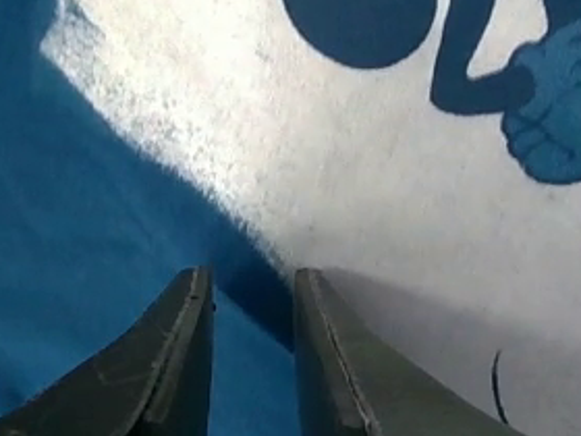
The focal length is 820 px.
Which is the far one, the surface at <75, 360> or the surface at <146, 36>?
surface at <75, 360>

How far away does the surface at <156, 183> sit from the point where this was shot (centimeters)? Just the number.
16.5

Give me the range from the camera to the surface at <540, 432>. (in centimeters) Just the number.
13.4

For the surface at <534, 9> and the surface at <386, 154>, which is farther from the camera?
surface at <386, 154>

